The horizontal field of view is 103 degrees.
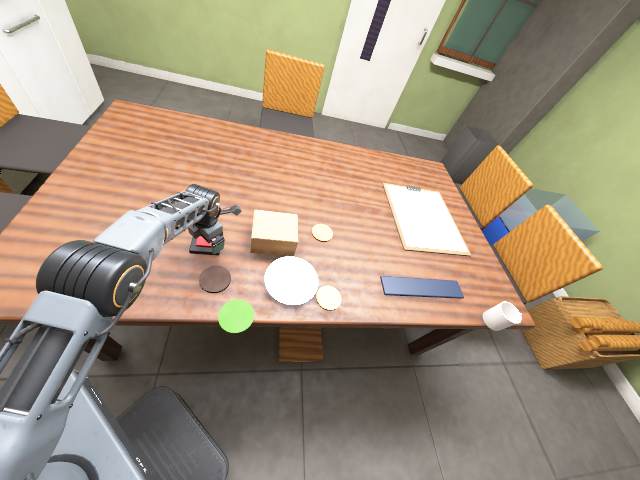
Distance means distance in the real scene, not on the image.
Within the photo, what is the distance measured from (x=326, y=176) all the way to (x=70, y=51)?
2260 millimetres

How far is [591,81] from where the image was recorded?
2.239m

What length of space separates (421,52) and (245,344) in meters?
3.393

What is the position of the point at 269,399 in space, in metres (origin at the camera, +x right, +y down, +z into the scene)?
(-0.260, 0.823, 1.316)

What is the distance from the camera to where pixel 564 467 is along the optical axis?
147.8 cm

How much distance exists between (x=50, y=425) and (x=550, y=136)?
3.639 metres

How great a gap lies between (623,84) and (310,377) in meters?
3.242

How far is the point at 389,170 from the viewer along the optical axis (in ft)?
4.883

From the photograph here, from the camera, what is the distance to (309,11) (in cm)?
249.2

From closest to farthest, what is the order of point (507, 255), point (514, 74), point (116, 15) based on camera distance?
1. point (507, 255)
2. point (116, 15)
3. point (514, 74)

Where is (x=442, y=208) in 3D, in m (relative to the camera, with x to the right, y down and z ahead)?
(0.658, -0.169, 1.371)

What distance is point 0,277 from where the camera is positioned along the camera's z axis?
2.254 ft

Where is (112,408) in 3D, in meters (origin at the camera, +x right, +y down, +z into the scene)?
(-0.933, 0.758, 1.148)

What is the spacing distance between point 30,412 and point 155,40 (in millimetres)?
3459

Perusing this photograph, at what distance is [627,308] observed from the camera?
189.7 cm

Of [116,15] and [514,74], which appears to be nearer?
[116,15]

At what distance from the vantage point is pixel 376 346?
1628 millimetres

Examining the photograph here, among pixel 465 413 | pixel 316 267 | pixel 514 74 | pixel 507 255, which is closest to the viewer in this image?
pixel 316 267

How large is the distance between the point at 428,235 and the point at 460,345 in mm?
1061

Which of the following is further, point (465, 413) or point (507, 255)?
point (507, 255)

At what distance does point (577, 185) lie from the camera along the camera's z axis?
2267 mm

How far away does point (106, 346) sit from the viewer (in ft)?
3.737

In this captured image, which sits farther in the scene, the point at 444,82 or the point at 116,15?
the point at 444,82
